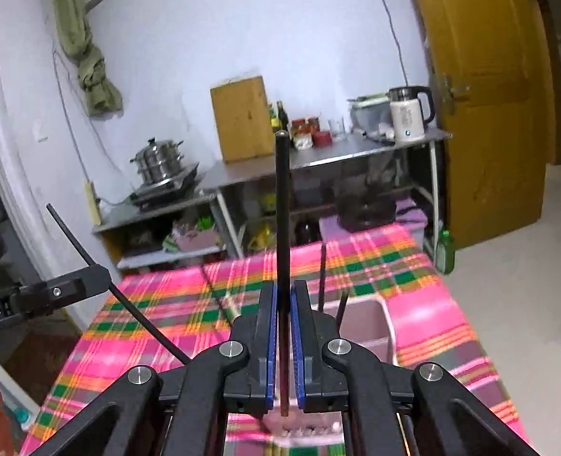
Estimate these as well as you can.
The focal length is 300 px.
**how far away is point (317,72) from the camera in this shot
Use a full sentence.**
Point (317,72) is at a depth of 1.47 metres.

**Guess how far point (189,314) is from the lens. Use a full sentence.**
Point (189,314) lies at roughly 0.56 metres from the camera.

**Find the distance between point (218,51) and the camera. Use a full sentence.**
In camera coordinates, point (218,51) has a depth of 1.43 metres.

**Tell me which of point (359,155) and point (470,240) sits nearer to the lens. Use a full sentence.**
Between point (359,155) and point (470,240), the lens is nearest to point (359,155).

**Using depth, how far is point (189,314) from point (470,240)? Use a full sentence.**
In the real scene, point (189,314) and point (470,240) are separated by 1.61 metres, point to point.

